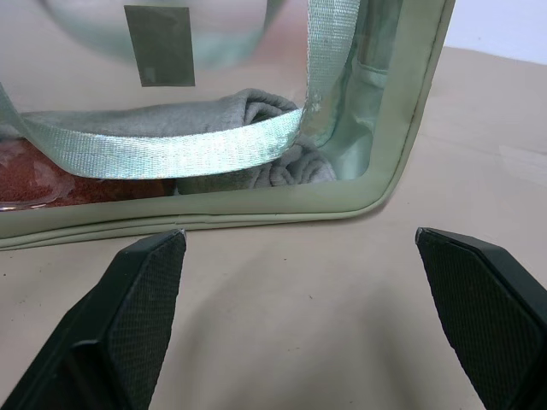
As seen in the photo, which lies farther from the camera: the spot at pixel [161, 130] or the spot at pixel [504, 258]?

The spot at pixel [161, 130]

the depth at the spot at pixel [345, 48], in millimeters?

139 mm

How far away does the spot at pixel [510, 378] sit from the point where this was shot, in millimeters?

63 mm

